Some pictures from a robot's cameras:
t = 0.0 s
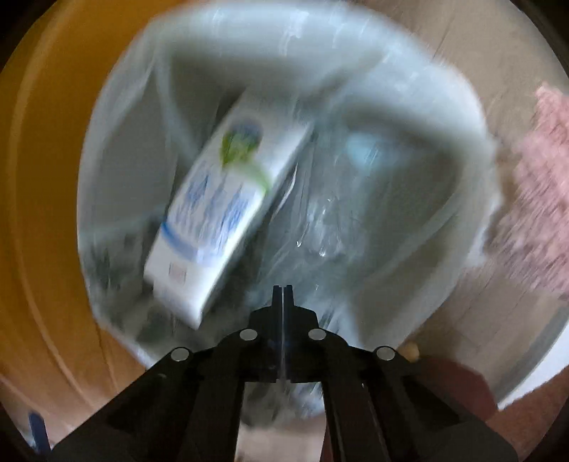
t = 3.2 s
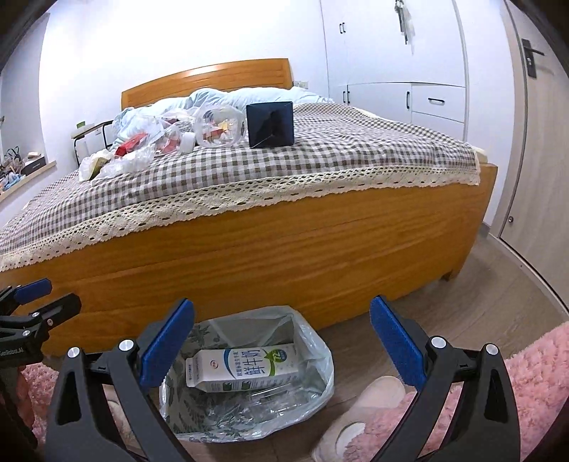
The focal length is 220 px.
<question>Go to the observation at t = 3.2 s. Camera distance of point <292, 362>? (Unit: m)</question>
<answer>Point <292, 362> sits about 0.368 m away.</answer>
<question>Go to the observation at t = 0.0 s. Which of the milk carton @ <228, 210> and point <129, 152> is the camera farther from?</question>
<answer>The milk carton @ <228, 210>, it's more distant.</answer>
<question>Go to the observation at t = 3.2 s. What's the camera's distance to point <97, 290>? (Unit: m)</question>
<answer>About 0.252 m from the camera.</answer>
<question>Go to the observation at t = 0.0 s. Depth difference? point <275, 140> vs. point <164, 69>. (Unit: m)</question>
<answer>0.063 m.</answer>
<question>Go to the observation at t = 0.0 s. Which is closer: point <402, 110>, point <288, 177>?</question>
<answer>Point <402, 110> is nearer the lens.</answer>
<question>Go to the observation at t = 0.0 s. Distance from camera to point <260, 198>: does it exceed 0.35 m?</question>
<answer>No</answer>
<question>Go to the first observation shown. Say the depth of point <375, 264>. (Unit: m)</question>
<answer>About 0.131 m.</answer>
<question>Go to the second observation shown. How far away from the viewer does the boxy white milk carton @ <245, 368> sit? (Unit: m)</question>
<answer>About 0.342 m from the camera.</answer>
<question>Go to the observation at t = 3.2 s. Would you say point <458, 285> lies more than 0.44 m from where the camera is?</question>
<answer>Yes</answer>
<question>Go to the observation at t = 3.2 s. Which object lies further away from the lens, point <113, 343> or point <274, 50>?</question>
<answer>I'd go with point <274, 50>.</answer>
